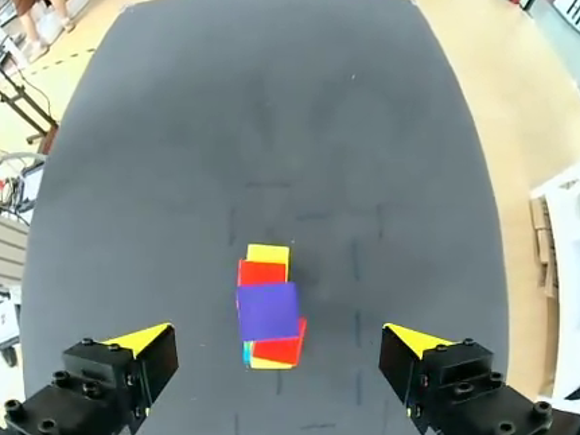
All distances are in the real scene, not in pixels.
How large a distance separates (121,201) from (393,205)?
331mm

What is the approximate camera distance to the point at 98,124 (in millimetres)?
350

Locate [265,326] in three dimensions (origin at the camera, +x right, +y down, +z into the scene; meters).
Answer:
(-0.014, 0.063, 0.155)

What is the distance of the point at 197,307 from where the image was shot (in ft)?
0.912

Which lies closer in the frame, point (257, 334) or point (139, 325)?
point (257, 334)

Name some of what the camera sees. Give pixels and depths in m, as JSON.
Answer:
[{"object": "purple cube", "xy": [268, 310], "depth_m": 0.158}]

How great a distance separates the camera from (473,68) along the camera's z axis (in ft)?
4.424

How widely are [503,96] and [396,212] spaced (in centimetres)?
174.8

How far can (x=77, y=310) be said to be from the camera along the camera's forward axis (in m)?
0.269

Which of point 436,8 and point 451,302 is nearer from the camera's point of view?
point 451,302

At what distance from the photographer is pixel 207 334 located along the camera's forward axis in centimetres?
27.0

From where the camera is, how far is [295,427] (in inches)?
9.46

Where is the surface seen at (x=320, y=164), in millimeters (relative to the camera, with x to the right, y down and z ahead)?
(36, -62, 330)

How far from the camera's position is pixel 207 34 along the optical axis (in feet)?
1.336

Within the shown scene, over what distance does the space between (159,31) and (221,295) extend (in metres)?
0.492

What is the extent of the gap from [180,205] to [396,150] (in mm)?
272

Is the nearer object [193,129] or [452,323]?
[452,323]

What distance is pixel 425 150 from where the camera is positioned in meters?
0.342
